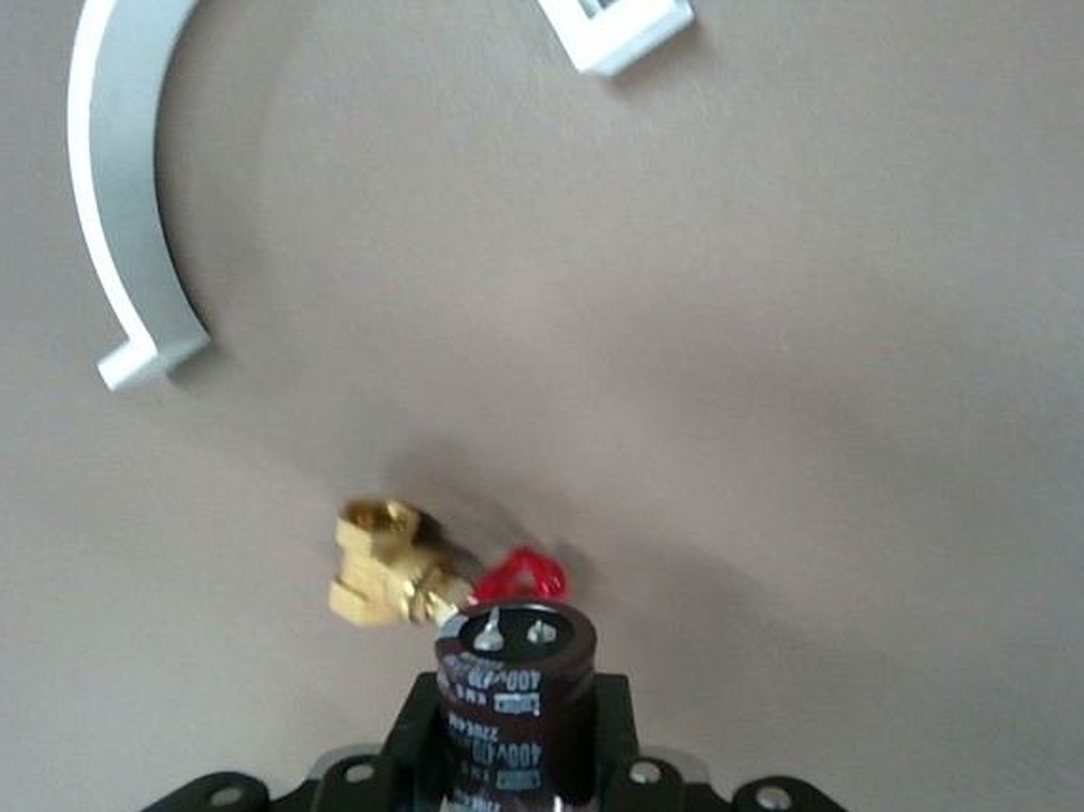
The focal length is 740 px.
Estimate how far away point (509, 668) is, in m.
0.13
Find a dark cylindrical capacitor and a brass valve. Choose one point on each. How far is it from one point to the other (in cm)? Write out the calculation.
Dark cylindrical capacitor: at (515, 659), depth ≈ 13.2 cm
Brass valve: at (397, 577), depth ≈ 22.3 cm
Offset in the image plane ≈ 4.2 cm
Depth offset = 22.3 - 13.2 = 9.1 cm
Total distance = √(offset in the image plane² + depth offset²) = √(4.2² + 9.1²) = 10.0 cm
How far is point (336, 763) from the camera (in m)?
0.12
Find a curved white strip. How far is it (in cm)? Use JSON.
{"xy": [128, 38], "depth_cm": 20.0}
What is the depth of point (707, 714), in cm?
24.2
